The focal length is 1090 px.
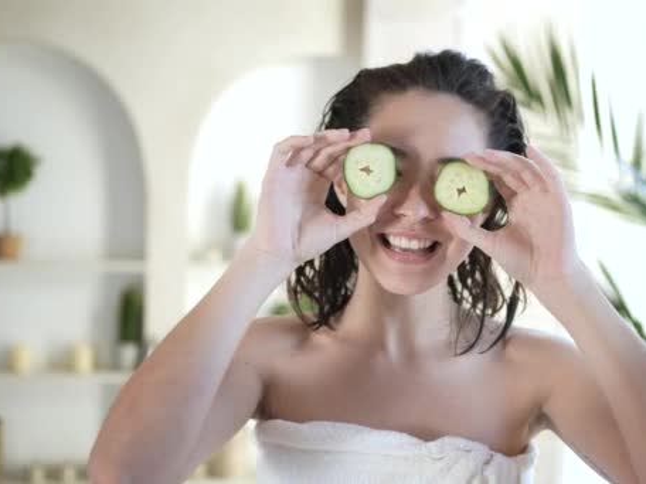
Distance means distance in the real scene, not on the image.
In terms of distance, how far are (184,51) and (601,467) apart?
4423 millimetres

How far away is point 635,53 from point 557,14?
577 mm

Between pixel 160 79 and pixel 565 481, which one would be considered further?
pixel 160 79

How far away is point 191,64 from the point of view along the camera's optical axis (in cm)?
567

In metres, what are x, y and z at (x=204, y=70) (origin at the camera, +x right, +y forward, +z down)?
(-0.61, 5.67, -0.89)

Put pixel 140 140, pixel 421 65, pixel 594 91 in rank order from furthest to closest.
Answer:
pixel 140 140, pixel 594 91, pixel 421 65

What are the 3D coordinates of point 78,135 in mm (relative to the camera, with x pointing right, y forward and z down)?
(-1301, 5839, -570)

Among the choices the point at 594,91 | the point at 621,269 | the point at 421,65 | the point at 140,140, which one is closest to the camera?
the point at 421,65

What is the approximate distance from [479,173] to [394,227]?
0.46 feet

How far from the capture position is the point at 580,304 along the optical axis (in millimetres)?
1521

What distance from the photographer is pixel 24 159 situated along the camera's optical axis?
562 centimetres

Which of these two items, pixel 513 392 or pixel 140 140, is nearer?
pixel 513 392

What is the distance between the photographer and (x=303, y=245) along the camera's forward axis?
1566 mm

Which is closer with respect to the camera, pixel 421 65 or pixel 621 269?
pixel 421 65

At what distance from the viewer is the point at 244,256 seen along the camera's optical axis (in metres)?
1.55

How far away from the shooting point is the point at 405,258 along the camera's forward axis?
5.00 ft

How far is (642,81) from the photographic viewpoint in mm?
4286

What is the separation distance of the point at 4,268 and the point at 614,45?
3287 millimetres

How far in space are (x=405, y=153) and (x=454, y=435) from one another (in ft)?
1.42

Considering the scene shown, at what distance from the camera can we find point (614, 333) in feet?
4.95

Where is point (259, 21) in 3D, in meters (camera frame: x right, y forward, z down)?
(-0.33, 5.68, -1.15)

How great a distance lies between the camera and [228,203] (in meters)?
5.91

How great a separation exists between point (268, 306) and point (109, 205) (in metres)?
1.01
